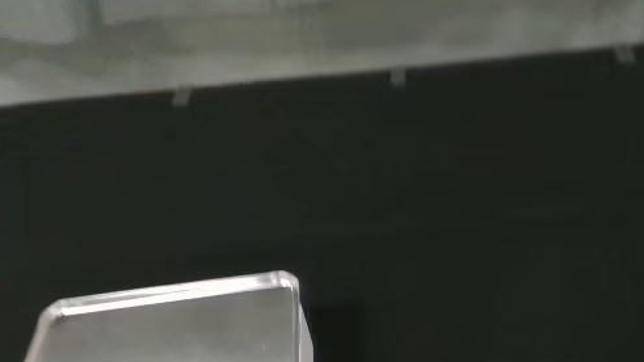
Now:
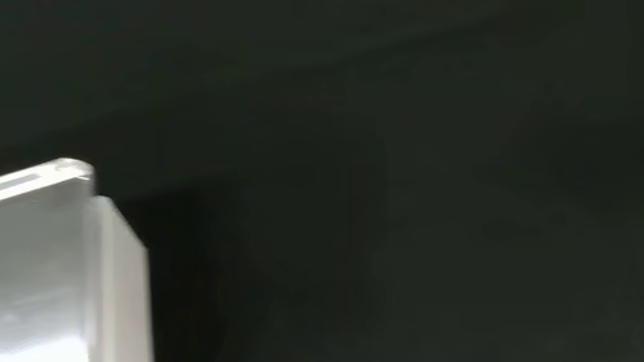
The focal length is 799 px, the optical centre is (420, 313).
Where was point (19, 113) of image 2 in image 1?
[222, 231]
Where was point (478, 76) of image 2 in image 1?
[577, 258]
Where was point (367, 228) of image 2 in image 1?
[482, 356]
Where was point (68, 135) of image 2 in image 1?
[259, 254]
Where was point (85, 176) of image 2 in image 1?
[293, 287]
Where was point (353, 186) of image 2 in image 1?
[474, 324]
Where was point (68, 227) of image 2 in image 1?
[279, 320]
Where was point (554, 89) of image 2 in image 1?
[635, 277]
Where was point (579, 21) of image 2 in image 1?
out of view
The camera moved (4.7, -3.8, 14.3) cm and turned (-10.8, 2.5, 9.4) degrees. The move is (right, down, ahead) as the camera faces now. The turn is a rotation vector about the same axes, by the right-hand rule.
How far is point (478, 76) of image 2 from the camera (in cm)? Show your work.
Match in image 1: (577, 258)
Lens distortion: small
Without the rotation = (577, 258) rotated by (10.8, -2.5, -9.4) degrees = (522, 81)
Disparity in x = 522 - 478 = 44 px
Pixels from centre = 522 - 420 = 102 px
Depth = (focal length * move right - pixels from centre * move ahead) / disparity = (799 * 4.7 - 102 * 14.3) / 44 = (3755.3 - 1458.6) / 44 = 2296.7 / 44 = 52.2 cm
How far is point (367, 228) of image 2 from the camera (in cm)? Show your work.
Match in image 1: (482, 356)
Lens distortion: small
Without the rotation = (482, 356) rotated by (10.8, -2.5, -9.4) degrees = (441, 197)
Disparity in x = 441 - 367 = 74 px
Pixels from centre = 441 - 420 = 21 px
Depth = (focal length * move right - pixels from centre * move ahead) / disparity = (799 * 4.7 - 21 * 14.3) / 74 = (3755.3 - 300.3) / 74 = 3455 / 74 = 46.7 cm
